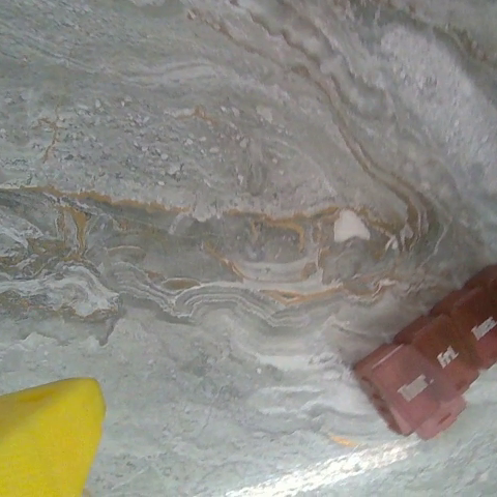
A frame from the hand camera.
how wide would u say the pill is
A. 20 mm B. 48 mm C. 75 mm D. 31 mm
A
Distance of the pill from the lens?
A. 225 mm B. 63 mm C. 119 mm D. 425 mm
A
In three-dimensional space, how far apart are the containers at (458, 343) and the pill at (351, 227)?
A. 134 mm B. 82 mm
B
